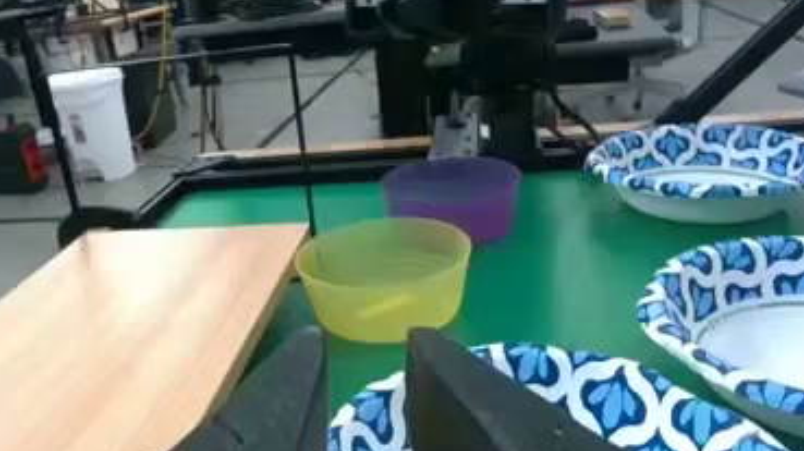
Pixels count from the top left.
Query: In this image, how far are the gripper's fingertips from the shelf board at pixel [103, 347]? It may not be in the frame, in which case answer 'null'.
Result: 354 mm
